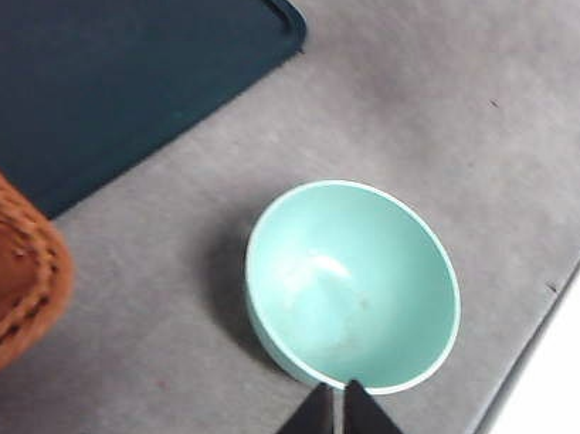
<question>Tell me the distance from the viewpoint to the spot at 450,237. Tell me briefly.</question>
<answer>Roughly 43.9cm from the viewpoint.</answer>
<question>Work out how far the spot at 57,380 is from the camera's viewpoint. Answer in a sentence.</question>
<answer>It's 31.7cm away.</answer>
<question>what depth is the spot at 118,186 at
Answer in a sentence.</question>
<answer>It's 37.7cm away.</answer>
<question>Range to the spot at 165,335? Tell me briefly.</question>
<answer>About 34.3cm.</answer>
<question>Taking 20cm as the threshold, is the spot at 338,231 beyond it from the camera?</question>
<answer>Yes</answer>
